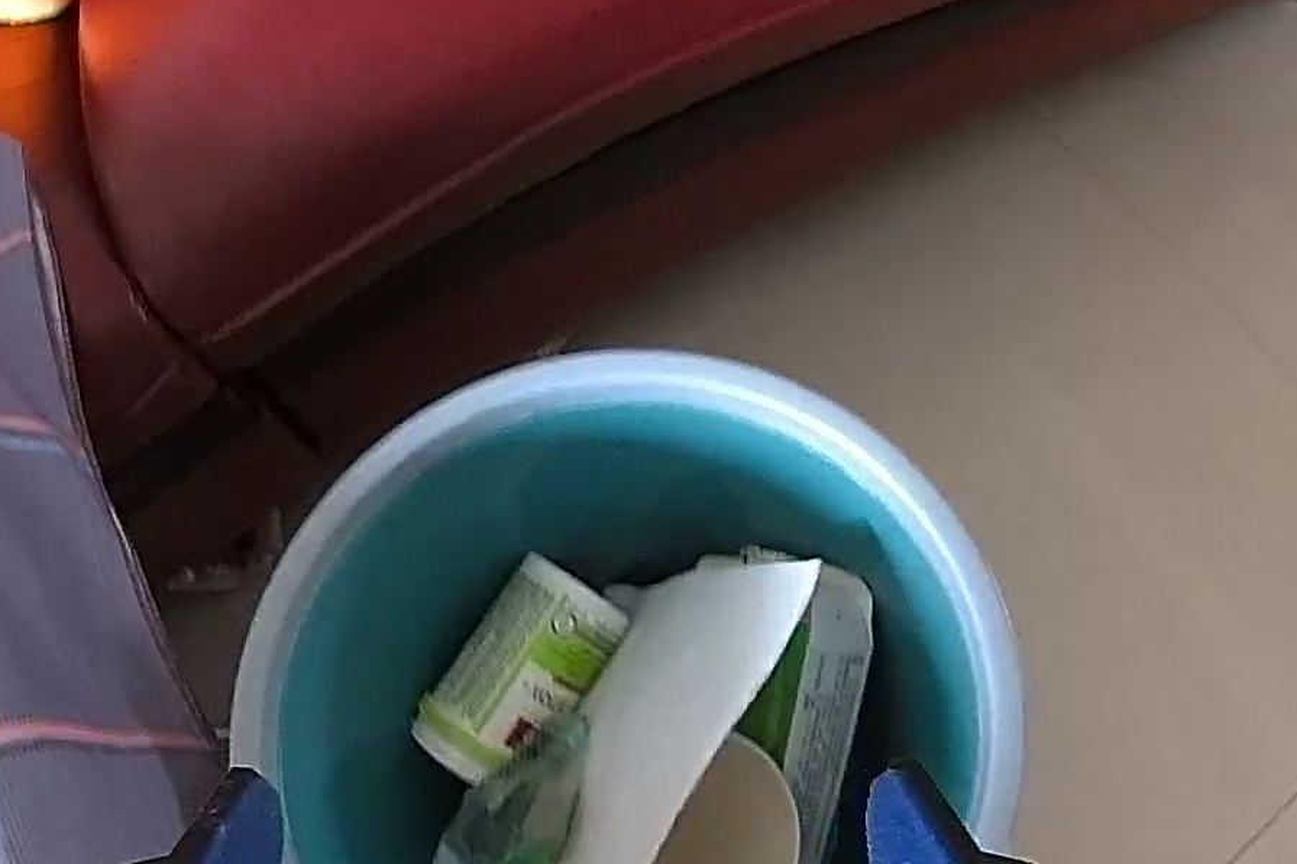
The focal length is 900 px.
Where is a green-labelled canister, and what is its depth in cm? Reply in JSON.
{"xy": [524, 663], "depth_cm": 33.9}
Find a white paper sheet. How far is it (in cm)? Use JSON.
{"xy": [678, 728], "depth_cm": 26.6}
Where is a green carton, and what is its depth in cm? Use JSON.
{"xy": [822, 714], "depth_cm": 30.5}
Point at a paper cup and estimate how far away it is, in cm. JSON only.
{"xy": [727, 843], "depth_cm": 28.3}
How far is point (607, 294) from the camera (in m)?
0.63
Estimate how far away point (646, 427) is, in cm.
29.3
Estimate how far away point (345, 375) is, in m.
0.57
